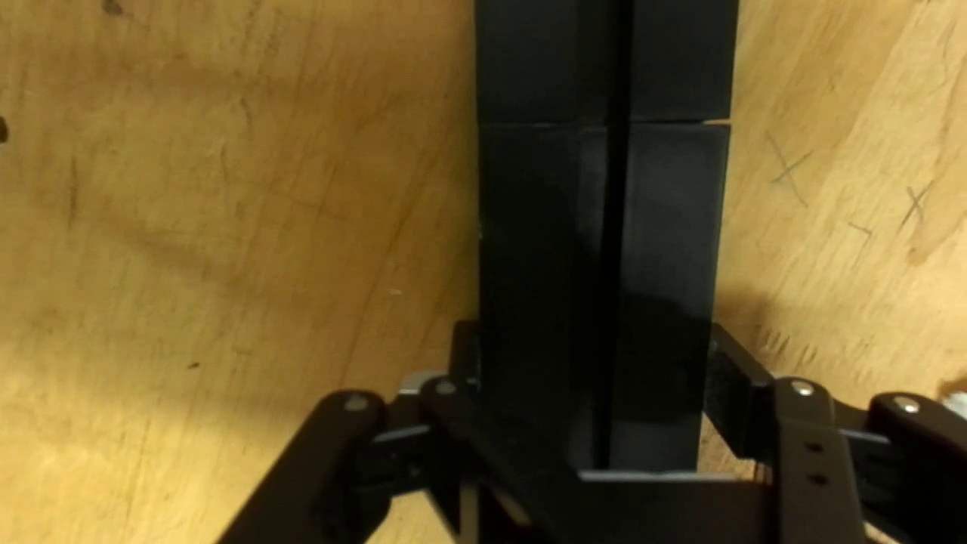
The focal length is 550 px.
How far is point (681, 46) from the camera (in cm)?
13.6
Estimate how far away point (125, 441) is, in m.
0.17
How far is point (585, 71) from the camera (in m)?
0.14
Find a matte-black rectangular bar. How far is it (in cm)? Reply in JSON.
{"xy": [676, 152], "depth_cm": 13.9}
